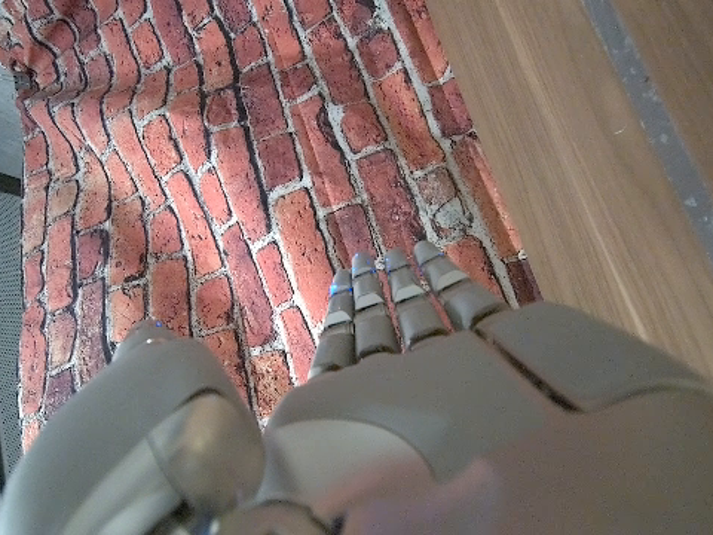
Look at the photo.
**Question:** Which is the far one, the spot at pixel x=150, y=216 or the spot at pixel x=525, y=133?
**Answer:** spot at pixel x=150, y=216

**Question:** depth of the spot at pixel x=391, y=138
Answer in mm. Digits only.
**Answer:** 519

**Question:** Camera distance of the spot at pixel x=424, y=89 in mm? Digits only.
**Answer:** 540

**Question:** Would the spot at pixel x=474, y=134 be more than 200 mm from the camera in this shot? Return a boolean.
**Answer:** True

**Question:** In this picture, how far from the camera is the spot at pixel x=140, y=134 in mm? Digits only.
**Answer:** 574

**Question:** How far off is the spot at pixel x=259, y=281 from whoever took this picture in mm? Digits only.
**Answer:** 519

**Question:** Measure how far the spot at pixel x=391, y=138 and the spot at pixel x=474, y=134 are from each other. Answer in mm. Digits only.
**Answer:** 124

